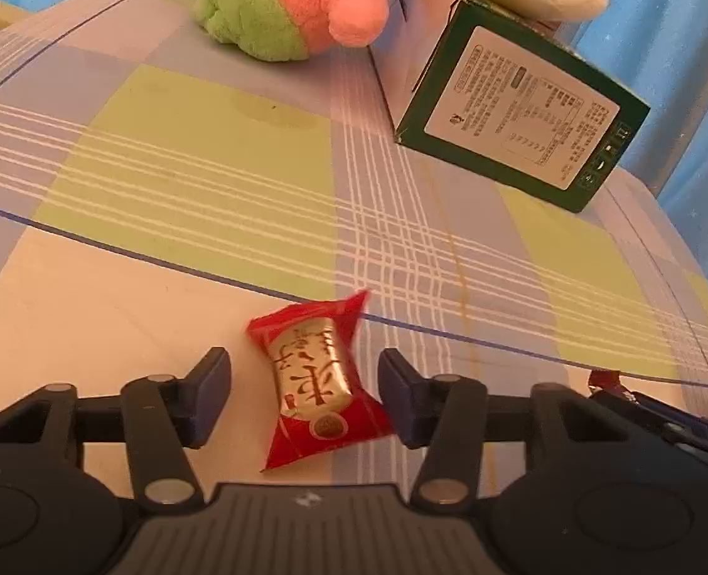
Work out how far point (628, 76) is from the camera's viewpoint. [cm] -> 60.8 cm.
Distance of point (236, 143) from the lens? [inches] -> 10.5 in.
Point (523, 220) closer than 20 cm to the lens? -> No.
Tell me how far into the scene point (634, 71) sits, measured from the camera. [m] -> 0.597 m.
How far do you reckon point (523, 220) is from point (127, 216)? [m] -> 0.284 m.
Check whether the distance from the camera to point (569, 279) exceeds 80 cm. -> No.
